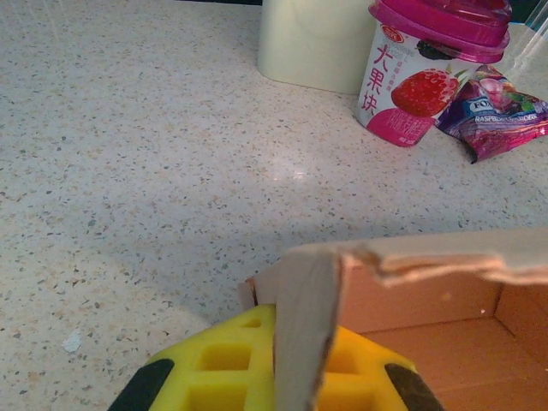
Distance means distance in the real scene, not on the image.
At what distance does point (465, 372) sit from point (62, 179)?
0.872 feet

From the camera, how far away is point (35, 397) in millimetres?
143

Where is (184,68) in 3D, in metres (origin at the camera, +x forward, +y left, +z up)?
(0.325, 0.088, 0.133)

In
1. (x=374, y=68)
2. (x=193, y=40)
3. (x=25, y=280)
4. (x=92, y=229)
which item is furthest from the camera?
(x=193, y=40)

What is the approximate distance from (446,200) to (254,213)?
0.500 feet

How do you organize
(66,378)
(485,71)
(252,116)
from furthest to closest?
(485,71) > (252,116) > (66,378)

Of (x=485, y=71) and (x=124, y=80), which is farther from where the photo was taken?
(x=485, y=71)

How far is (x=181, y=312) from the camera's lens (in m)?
0.175

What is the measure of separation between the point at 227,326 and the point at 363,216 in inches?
6.95

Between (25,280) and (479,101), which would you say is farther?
(479,101)

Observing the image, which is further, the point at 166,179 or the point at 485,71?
the point at 485,71

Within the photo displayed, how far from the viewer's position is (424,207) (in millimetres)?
251

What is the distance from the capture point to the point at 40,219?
7.78 inches

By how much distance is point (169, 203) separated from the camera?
21.9cm

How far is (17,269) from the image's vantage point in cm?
17.7

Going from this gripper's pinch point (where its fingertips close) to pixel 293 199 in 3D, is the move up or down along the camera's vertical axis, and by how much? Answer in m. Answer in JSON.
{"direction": "up", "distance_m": 0.038}

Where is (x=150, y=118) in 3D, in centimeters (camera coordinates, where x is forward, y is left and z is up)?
(27.0, 10.0, 7.0)

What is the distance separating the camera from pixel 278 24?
0.965 feet

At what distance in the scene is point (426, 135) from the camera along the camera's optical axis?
31.2cm

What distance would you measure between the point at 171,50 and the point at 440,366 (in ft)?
1.168

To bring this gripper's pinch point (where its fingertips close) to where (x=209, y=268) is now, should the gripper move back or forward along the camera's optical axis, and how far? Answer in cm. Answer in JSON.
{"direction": "forward", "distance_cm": 10.0}

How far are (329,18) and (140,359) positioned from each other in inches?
11.22

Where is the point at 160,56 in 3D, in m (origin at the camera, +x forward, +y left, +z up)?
(0.333, 0.114, 0.150)

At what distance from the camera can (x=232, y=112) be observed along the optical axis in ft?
0.953

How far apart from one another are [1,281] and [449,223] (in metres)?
0.283

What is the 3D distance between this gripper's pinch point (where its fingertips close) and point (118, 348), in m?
0.107

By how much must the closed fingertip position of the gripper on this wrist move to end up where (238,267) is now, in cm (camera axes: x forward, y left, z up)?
(10.4, 2.2, -0.3)
